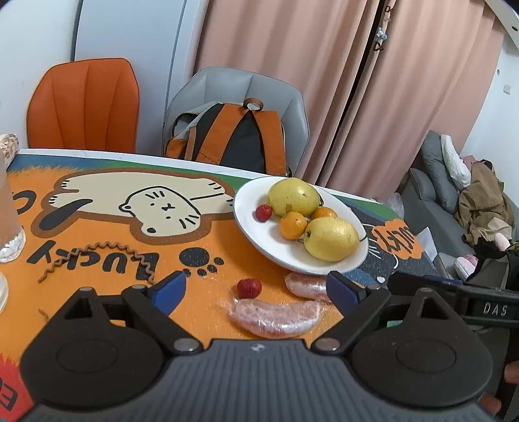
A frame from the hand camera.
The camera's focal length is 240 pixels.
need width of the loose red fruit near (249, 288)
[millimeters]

Roughly 27 mm.

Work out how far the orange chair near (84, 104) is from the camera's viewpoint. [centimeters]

About 69.1 cm from the camera.

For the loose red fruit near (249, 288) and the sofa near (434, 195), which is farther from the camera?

Probably the sofa.

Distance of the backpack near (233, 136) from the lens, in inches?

That's 26.5 in.

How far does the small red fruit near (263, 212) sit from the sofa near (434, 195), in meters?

~1.966 m

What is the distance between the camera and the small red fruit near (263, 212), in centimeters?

About 35.1 cm.

